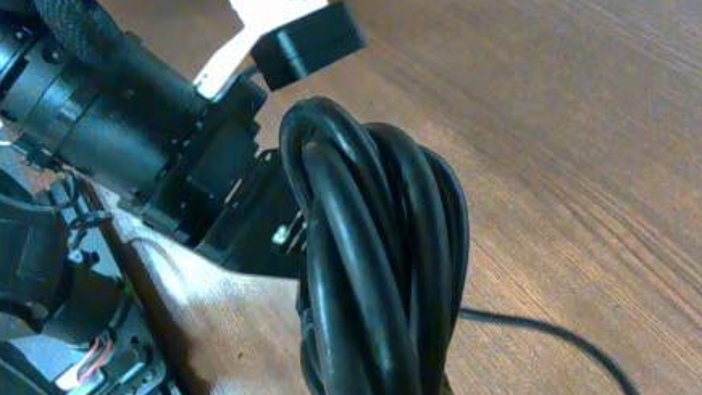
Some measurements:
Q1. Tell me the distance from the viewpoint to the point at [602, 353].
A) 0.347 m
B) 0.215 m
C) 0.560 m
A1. A)

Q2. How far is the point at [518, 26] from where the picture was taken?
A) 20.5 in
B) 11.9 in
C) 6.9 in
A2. A)

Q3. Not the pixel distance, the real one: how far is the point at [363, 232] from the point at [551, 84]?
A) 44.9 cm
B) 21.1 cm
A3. A)

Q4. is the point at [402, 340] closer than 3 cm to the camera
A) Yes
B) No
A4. B)

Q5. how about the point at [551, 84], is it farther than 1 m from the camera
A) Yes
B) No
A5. B)

